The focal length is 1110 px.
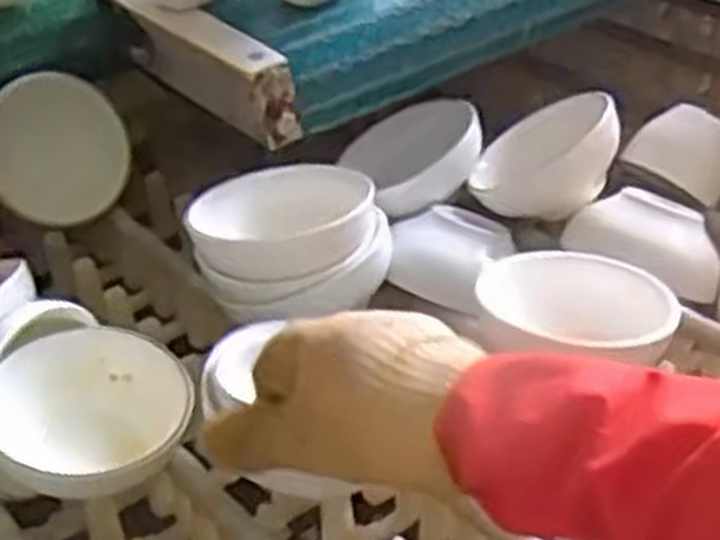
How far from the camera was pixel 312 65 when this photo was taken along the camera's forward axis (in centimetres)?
74.6

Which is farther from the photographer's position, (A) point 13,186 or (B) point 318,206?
(A) point 13,186

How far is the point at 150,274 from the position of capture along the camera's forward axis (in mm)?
874

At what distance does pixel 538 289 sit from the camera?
0.701m

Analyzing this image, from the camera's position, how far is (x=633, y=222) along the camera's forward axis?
72.5 centimetres

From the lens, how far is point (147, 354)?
679 millimetres

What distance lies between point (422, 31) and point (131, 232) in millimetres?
279

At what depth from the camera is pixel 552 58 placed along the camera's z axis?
102.5cm

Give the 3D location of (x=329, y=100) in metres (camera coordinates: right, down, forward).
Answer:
(-0.020, -0.114, 0.762)

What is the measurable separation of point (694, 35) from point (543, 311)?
467mm

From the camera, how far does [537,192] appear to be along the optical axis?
0.772 meters

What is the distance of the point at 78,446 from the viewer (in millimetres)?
679

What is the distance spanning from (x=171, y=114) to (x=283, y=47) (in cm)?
27.0

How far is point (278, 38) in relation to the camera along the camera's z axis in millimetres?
756

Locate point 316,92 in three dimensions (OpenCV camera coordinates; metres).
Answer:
(-0.028, -0.118, 0.752)

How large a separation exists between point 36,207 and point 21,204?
1.1 centimetres

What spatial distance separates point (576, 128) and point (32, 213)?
0.411m

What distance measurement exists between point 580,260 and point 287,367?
0.255 m

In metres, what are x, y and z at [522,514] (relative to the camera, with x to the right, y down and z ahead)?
(0.067, 0.101, 0.451)
